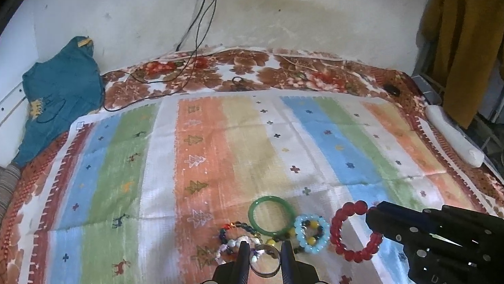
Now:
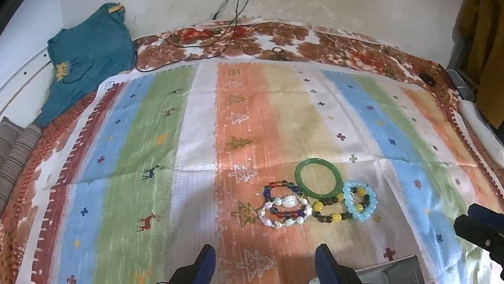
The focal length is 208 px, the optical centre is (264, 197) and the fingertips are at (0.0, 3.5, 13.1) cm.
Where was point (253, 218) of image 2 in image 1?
[210, 260]
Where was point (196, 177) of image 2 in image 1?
[158, 224]
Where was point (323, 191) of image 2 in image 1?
[276, 229]
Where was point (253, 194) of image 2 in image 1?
[209, 237]
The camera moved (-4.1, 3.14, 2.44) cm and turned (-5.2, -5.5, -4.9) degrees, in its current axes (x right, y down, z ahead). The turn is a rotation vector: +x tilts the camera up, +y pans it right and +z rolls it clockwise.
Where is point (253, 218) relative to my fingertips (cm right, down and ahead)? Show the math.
In image 1: (210, 260)
Lens distortion: too large to triangulate
Depth: about 27.0 cm
Right of the camera = (x - centre x) * depth / focal length = (253 - 264) * 27.0 / 208 = -1.4 cm
Down from the camera = (y - centre y) * depth / focal length = (218 - 197) * 27.0 / 208 = 2.7 cm
Offset = (right, down, depth) - fingertips = (-1.4, 2.7, 27.0) - (0.0, 3.5, 13.1) = (-1.4, -0.8, 13.9) cm
Between the fingers? no
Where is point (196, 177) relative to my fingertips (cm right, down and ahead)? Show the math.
In image 1: (158, 224)
Lens distortion: too large to triangulate
Depth: about 29.3 cm
Right of the camera: about -10.0 cm
Down from the camera: about -3.0 cm
Offset = (right, down, depth) - fingertips = (-10.0, -3.0, 29.3) - (0.0, 3.5, 13.1) = (-10.0, -6.5, 16.2) cm
Between the fingers? no
